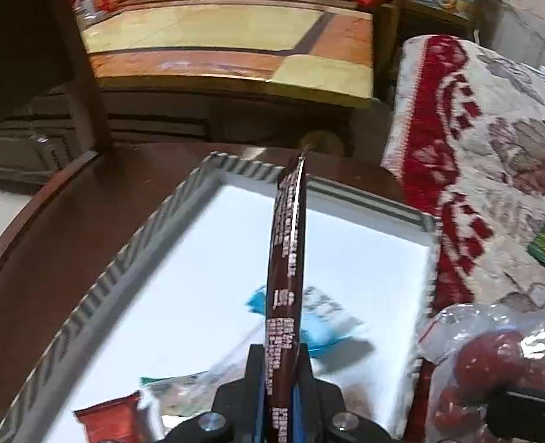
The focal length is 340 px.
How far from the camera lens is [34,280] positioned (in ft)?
0.880

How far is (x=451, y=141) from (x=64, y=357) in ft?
1.761

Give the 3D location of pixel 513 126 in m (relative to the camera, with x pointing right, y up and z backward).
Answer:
(0.375, 0.164, -0.427)

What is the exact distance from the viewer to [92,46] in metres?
0.759

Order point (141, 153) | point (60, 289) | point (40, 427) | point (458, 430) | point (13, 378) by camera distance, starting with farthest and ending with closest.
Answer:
point (141, 153)
point (60, 289)
point (13, 378)
point (40, 427)
point (458, 430)

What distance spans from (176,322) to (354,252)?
0.524ft

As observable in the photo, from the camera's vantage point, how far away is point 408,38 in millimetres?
1229

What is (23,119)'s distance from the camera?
73.6 cm

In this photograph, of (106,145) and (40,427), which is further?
(106,145)

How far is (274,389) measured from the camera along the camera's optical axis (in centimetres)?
9.0

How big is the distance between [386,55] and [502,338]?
1.499 m

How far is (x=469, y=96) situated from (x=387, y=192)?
0.272 m

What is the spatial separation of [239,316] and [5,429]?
194 millimetres

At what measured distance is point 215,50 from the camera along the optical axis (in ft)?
2.071

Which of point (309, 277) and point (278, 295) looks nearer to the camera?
point (278, 295)

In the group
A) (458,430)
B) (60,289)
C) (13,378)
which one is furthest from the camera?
(60,289)

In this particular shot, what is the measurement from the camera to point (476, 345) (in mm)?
91

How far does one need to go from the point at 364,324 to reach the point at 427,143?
33.5 cm

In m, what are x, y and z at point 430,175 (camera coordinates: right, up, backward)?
(0.200, 0.063, -0.401)

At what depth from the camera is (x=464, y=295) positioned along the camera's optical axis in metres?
0.278

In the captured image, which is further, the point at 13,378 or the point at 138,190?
the point at 138,190

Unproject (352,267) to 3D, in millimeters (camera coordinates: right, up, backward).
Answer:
(67, -38, -280)
